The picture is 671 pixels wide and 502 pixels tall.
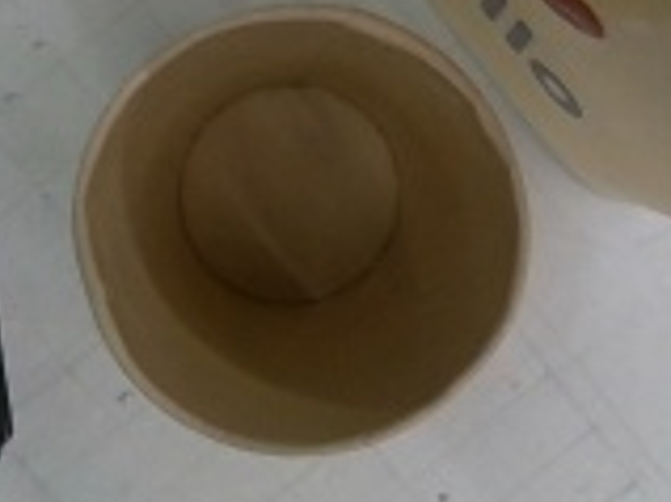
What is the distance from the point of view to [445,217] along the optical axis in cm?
18.9

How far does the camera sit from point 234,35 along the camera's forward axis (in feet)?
0.479

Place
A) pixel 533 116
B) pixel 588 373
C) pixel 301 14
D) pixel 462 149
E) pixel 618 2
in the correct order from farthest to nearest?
pixel 588 373, pixel 533 116, pixel 462 149, pixel 301 14, pixel 618 2

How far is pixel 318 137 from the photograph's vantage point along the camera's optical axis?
8.68 inches

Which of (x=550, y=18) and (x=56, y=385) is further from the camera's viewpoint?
(x=56, y=385)

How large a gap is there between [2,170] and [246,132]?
0.193 feet

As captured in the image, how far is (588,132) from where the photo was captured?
17.9cm

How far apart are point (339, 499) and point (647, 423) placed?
83 mm

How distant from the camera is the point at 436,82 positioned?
151 millimetres

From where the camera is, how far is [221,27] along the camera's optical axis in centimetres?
13.8

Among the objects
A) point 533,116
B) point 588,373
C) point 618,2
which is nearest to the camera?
point 618,2

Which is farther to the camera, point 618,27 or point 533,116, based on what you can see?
point 533,116

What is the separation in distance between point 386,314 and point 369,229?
3.4cm

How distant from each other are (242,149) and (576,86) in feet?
0.283

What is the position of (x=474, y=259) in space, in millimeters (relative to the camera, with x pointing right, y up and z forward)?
(26, -1, 169)

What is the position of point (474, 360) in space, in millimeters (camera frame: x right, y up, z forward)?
(22, -18, 148)

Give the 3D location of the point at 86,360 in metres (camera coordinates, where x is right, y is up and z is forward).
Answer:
(-0.061, -0.027, 0.226)

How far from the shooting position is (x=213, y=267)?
0.222 m

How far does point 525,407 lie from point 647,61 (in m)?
0.131

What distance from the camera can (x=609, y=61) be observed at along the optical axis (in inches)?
5.39

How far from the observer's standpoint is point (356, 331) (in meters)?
0.197

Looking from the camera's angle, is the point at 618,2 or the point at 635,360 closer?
the point at 618,2

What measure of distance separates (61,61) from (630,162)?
0.131 metres
